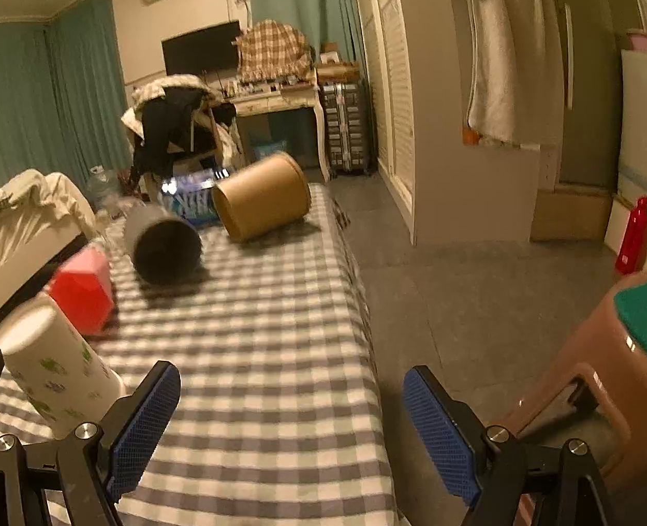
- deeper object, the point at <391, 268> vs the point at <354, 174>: The point at <354, 174>
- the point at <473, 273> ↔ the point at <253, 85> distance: 205 centimeters
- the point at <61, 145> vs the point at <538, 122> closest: The point at <538, 122>
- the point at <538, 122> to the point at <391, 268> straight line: 90 centimeters
